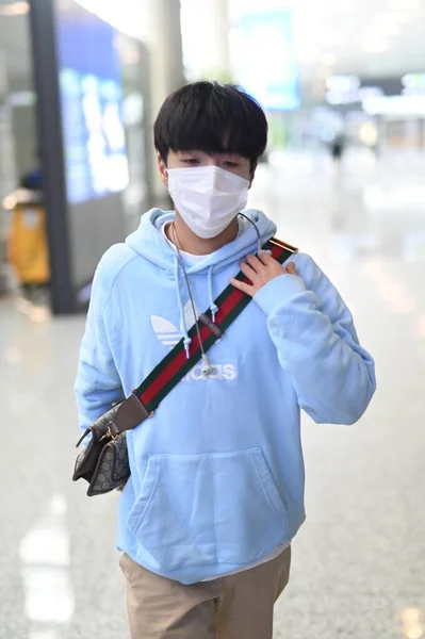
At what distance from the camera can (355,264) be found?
818cm

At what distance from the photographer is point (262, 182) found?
22.7m

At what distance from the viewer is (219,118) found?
1.15m

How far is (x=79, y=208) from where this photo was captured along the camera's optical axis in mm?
6410

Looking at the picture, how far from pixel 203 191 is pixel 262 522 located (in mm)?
582

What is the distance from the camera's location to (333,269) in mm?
7879

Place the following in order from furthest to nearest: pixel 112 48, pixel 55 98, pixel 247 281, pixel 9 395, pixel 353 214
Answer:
pixel 353 214 → pixel 112 48 → pixel 55 98 → pixel 9 395 → pixel 247 281

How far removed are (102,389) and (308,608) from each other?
4.13ft

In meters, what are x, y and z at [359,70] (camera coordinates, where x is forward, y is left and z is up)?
(28.83, -5.67, 9.59)

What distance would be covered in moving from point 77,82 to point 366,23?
13821 mm

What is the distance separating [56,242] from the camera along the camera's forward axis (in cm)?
611

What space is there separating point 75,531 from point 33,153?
10.8 m

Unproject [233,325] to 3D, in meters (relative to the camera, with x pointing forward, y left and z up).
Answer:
(1.23, -0.04, -0.01)

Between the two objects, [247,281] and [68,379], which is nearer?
[247,281]

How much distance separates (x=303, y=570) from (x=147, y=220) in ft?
5.19

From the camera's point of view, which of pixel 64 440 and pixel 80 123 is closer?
pixel 64 440

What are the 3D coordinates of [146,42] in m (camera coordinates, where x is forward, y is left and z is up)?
(11.14, 0.98, 4.14)

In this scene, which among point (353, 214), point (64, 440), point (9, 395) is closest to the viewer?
point (64, 440)

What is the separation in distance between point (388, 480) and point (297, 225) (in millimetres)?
8775

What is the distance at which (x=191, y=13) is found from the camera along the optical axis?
655 inches

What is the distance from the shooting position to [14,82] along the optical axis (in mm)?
12406

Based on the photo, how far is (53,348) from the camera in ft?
17.4

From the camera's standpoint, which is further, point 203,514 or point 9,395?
point 9,395
